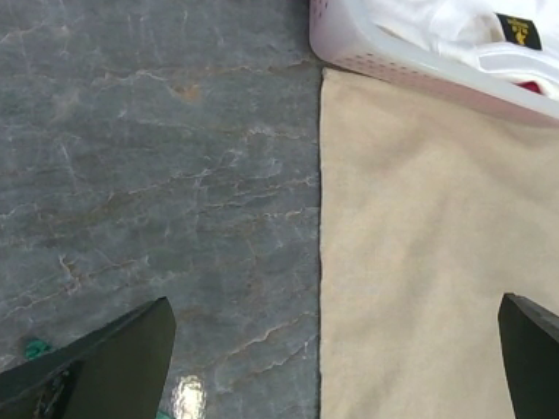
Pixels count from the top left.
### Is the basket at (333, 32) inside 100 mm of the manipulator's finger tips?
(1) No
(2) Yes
1

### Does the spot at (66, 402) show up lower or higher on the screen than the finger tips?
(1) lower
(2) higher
1

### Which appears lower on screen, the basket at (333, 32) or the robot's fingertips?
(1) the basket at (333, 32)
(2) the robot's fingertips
2

